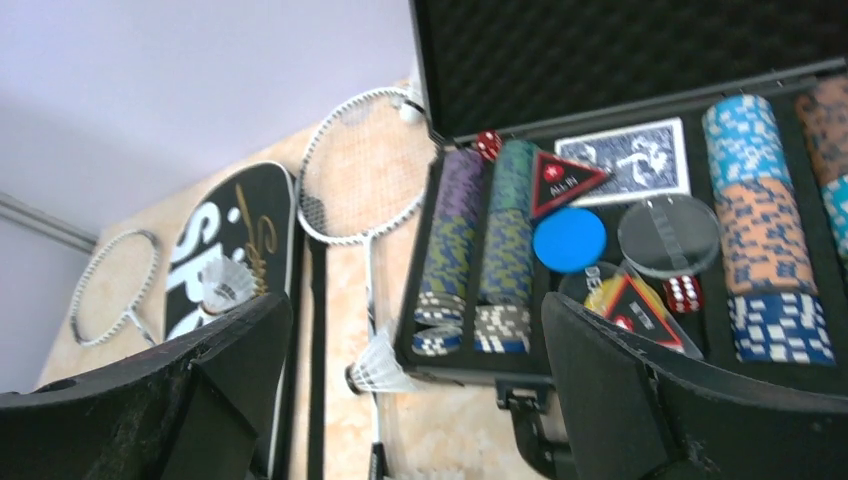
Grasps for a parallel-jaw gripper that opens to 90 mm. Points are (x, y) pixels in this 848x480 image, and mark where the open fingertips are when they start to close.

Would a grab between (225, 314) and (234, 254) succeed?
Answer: Yes

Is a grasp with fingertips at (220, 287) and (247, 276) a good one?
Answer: Yes

